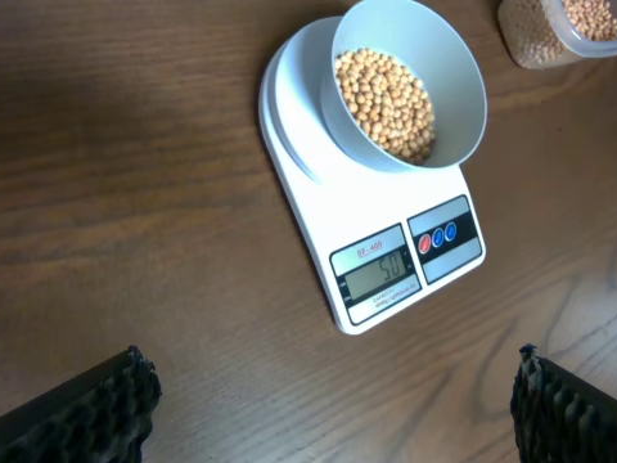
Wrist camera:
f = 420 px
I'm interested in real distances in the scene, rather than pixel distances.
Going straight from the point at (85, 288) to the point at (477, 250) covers 11.5 in.
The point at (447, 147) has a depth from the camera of 11.7 in.
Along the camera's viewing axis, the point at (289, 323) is 11.6 in out.
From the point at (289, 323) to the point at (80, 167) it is 6.5 in.
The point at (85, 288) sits 10.0 in from the camera.
